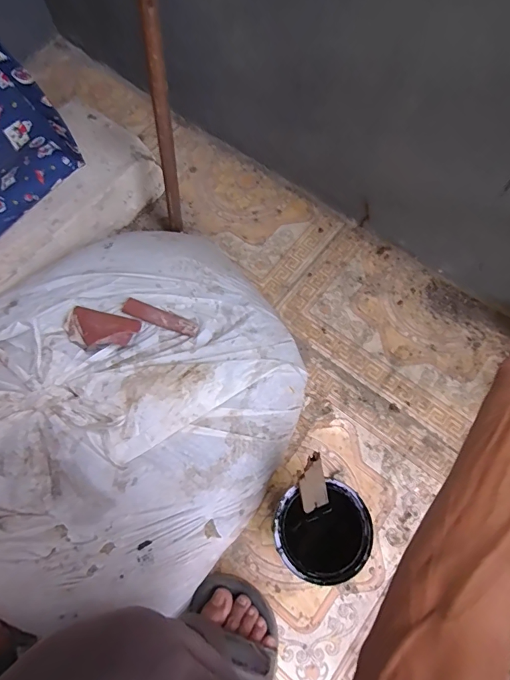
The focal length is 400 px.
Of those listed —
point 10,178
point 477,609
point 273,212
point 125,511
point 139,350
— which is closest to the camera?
point 477,609

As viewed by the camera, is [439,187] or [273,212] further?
[273,212]

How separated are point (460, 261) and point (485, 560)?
0.453 meters

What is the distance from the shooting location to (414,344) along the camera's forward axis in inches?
24.55

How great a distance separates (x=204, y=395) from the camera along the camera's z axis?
48.5 cm

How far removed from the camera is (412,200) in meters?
0.583

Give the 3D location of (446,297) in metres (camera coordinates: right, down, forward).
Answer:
(0.309, -0.069, 0.650)

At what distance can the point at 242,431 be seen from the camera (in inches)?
19.43

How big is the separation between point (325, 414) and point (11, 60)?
22.55 inches

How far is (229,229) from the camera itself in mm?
714

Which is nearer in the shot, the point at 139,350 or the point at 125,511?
the point at 125,511

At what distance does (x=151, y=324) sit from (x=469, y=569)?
16.54 inches

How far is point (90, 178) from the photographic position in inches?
25.53

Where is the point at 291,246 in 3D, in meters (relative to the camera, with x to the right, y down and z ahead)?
(0.064, -0.162, 0.699)

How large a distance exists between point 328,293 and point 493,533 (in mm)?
438

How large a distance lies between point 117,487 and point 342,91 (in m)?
0.579

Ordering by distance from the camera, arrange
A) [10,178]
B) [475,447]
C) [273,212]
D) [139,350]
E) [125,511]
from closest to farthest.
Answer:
[475,447]
[125,511]
[139,350]
[10,178]
[273,212]

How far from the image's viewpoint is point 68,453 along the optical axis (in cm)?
47.6

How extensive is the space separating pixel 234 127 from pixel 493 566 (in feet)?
2.433

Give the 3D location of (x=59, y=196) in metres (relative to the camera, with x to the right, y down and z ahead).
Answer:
(-0.308, -0.226, 0.635)

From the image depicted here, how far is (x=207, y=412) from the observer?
487 millimetres

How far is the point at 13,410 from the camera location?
496mm
